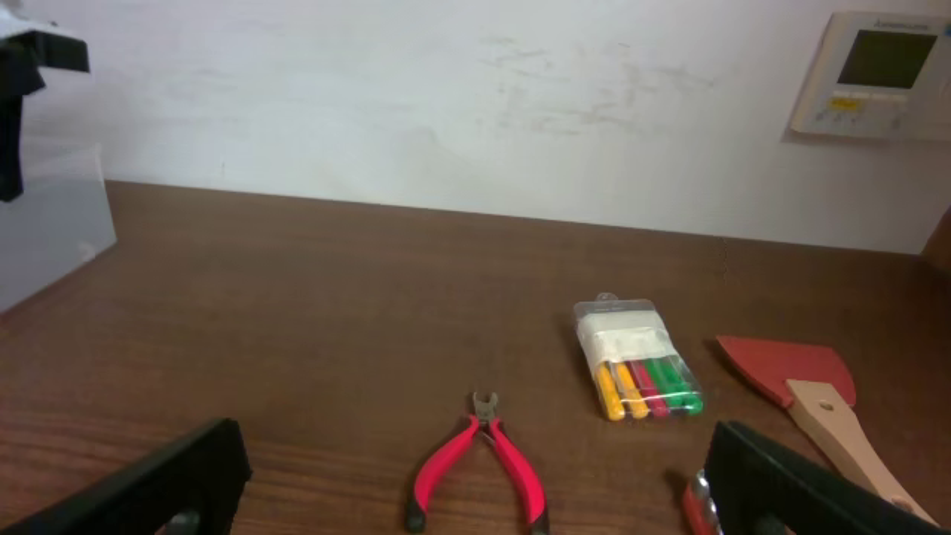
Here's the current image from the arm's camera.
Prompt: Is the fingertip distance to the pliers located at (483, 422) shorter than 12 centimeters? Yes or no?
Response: no

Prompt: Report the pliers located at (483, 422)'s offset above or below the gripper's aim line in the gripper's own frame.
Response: 14.9 centimeters down

